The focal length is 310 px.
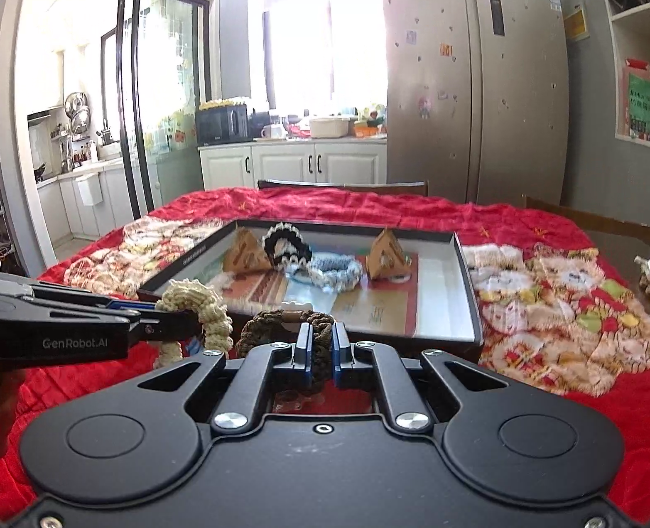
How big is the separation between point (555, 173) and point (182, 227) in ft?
5.096

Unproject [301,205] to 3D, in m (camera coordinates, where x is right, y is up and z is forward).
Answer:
(-0.046, 0.117, 0.607)

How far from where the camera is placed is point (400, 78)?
1.188m

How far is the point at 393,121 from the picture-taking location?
129.4 centimetres

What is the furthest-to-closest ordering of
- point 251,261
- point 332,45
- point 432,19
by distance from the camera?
1. point 332,45
2. point 432,19
3. point 251,261

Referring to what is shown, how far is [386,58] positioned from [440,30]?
305mm

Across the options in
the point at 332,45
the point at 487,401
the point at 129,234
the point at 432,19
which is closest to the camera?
the point at 487,401

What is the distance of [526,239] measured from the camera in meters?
0.431

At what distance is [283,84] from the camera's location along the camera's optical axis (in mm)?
2116

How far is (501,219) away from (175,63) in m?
2.404

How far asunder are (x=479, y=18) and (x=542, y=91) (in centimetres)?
44.1

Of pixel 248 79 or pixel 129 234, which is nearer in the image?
pixel 129 234

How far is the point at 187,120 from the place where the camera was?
2026mm

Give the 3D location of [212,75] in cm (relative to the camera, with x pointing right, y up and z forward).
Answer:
(-91.7, 152.6, 206.3)

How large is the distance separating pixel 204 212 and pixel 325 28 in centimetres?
204.2

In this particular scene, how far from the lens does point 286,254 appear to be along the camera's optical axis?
368 mm

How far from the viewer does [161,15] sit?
1517mm

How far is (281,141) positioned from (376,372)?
6.442ft

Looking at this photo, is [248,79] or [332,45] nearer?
[332,45]

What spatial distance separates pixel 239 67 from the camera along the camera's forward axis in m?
2.033

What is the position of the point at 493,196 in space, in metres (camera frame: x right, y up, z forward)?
(0.801, 0.315, 1.294)

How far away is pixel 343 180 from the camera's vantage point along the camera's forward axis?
1.850m

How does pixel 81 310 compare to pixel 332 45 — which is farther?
pixel 332 45
